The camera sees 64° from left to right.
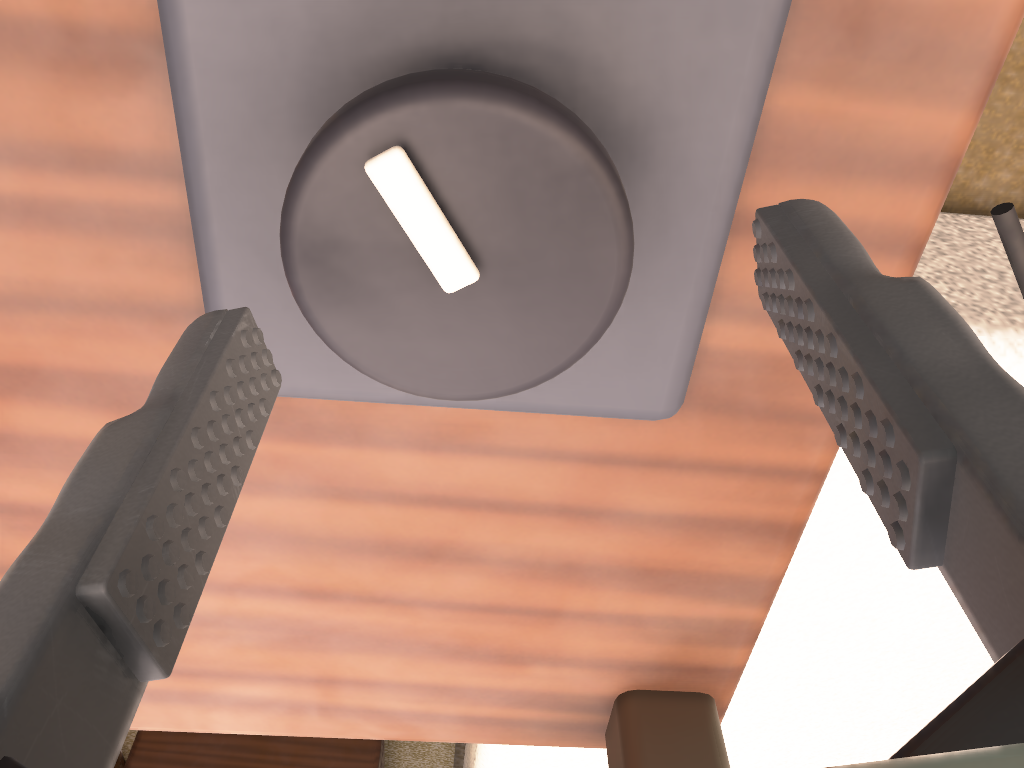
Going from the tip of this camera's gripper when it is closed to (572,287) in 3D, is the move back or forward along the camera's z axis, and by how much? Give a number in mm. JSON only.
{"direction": "forward", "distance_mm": 29}

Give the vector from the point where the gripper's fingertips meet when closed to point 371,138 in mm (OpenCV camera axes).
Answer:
(-23, -30, 11)

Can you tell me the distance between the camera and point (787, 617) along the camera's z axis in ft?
3.34

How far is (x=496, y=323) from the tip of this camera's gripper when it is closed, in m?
0.03

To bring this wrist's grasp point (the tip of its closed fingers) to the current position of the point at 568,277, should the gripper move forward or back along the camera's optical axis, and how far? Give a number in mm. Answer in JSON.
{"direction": "forward", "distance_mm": 28}

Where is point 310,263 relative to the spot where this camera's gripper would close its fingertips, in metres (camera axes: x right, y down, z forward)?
(-0.038, -0.010, 0.026)

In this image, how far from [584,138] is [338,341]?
0.07m

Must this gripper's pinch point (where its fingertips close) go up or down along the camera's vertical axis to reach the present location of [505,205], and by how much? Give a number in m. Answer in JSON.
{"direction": "up", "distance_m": 0.020}

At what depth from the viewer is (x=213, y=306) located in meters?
0.20

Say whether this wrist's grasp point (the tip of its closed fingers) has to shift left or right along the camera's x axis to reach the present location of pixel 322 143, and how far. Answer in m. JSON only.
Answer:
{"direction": "left", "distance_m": 0.033}

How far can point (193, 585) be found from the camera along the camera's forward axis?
102 mm

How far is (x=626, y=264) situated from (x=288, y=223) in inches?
2.57

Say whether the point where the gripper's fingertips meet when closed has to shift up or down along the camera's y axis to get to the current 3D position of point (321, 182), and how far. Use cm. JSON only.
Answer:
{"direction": "up", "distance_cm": 2.3}

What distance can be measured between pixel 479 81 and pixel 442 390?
6.5 cm

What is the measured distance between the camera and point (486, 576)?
0.28 m

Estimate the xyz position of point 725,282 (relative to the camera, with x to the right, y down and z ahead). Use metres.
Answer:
(0.055, -0.026, 0.211)

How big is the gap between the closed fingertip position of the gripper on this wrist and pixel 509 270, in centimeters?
2.8

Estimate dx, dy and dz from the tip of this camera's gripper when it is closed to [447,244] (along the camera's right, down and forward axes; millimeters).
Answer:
(-11, -12, 19)

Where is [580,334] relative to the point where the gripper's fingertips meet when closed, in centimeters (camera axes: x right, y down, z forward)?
(1.6, 0.3, 3.6)

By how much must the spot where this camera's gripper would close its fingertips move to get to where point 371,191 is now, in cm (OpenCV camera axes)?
(-2.4, -2.2, 1.7)
